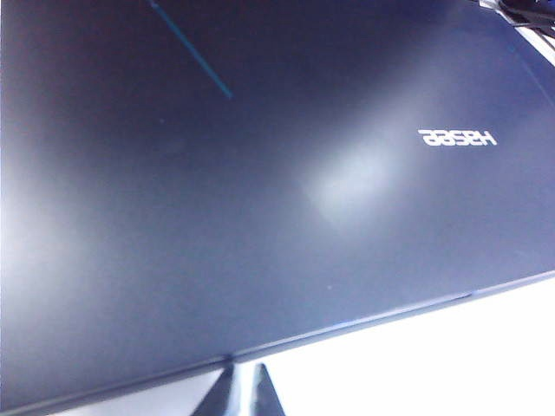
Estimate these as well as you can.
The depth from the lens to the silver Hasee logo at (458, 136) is 19.1 cm.
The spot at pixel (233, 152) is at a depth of 13.7 cm.
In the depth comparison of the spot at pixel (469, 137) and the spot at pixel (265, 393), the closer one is the spot at pixel (265, 393).
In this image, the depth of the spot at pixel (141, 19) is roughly 16.3 cm.
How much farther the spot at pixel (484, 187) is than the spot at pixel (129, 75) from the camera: 3.3 cm.
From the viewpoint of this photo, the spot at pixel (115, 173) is 11.5 cm away.
